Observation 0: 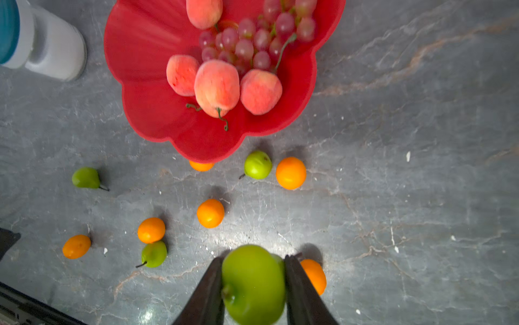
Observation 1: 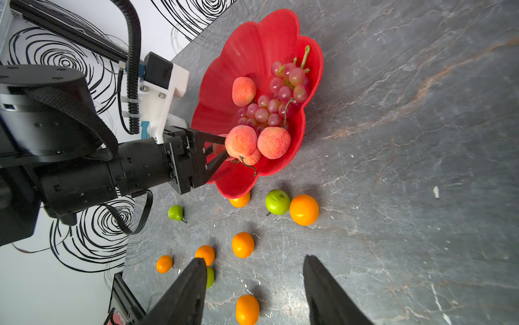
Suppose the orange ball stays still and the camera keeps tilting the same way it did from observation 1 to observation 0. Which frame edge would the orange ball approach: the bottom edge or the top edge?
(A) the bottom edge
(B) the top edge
B

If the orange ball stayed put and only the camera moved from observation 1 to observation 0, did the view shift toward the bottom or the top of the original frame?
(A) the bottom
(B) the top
A

